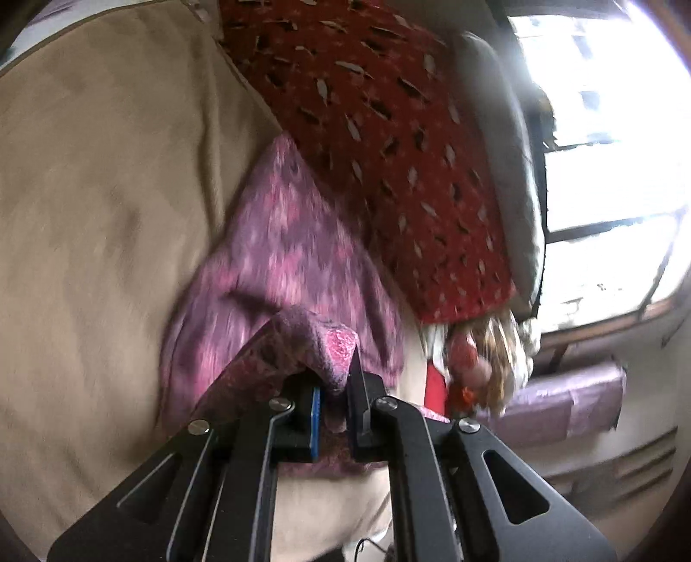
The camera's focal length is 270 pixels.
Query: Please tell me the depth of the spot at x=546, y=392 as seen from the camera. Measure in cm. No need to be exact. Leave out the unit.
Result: 129
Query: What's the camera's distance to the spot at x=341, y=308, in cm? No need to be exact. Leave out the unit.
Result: 32
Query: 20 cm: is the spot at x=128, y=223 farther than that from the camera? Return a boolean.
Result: False
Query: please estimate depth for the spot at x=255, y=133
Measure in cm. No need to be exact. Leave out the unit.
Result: 25
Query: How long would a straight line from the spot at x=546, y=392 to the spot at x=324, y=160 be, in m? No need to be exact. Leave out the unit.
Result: 1.95
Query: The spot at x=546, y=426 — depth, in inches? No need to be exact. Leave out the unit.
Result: 49
